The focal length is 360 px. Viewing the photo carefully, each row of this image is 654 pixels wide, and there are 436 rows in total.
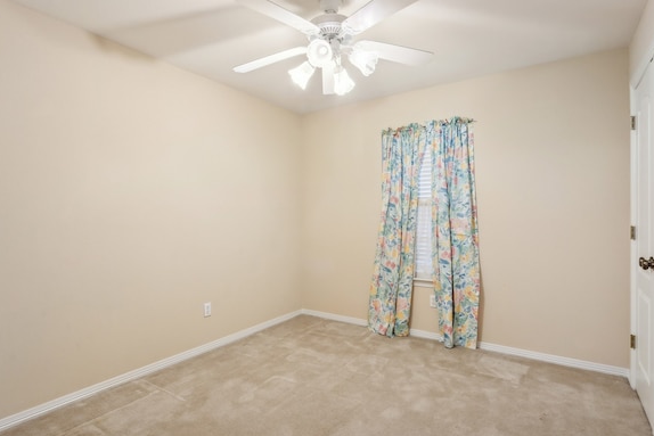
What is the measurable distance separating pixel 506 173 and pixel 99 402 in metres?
3.52

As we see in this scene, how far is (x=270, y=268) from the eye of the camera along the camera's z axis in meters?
3.98

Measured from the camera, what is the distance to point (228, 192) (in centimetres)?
350

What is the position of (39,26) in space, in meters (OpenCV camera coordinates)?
(-1.76, -1.17, 2.22)

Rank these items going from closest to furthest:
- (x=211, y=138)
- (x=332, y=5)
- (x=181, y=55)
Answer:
(x=332, y=5) < (x=181, y=55) < (x=211, y=138)

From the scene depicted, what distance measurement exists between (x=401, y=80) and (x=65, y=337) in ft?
10.8

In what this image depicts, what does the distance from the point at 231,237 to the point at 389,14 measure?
8.05 feet

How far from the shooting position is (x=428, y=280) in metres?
3.56

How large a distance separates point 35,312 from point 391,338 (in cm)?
283

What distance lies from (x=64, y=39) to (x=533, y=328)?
4.05 meters

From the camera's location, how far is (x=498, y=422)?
82.8 inches

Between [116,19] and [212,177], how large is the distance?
138 cm

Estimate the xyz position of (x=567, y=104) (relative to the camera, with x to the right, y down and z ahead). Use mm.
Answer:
(1899, -897, 2934)

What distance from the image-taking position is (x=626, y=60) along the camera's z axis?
2.74 meters

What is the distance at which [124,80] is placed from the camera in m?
2.66

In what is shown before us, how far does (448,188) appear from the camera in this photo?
339cm

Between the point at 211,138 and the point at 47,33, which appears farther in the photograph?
the point at 211,138

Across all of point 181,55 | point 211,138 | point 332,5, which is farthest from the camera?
point 211,138

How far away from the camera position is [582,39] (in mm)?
2612

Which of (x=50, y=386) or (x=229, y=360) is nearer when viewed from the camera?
(x=50, y=386)

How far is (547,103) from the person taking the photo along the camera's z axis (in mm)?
3014

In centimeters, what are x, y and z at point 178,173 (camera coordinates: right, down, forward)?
(-124, -37, 303)
